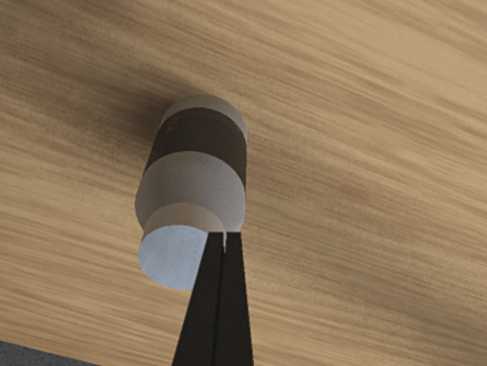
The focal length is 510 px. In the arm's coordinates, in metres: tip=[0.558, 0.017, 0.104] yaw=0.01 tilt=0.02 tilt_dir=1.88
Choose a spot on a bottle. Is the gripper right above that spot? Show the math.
Bottle: pixel (190, 187)
Spot straight below the gripper: (239, 72)
Gap right in the picture ≈ -0.015 m
Gap up in the picture ≈ -0.016 m
Picture right, in the arm's axes = (cos(yaw), sin(yaw)) = (cos(0.01), sin(0.01)) = (1.000, 0.010)
Picture up, in the arm's axes = (-sin(yaw), cos(yaw)) = (-0.010, 1.000)
Move = gap right × picture right + gap up × picture up = -0.015 × (1.000, 0.010) + (-0.016) × (-0.010, 1.000) = (-0.015, -0.016) m
Goal = tip + move = (0.558, 0.017) + (-0.015, -0.016) = (0.543, 0.001) m
Length of the move = √((-0.015)² + (-0.016)²) = 0.022 m
Lined up (within 0.02 m)? 0.022 ≥ 0.02, so no
